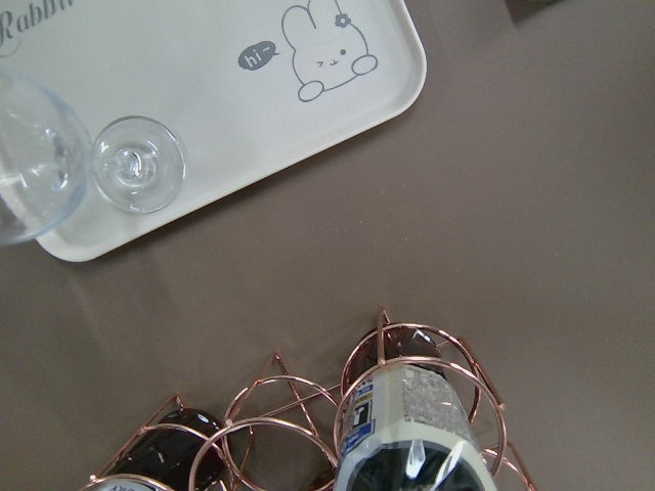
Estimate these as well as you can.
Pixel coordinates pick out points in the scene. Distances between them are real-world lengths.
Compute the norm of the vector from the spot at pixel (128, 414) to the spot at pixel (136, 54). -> 27.4 centimetres
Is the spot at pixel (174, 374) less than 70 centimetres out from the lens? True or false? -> true
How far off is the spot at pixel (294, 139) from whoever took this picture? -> 33.8 centimetres
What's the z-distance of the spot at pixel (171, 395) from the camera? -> 37.2 centimetres
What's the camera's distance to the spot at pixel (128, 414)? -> 37.6 centimetres
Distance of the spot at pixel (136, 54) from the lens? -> 33.5 centimetres
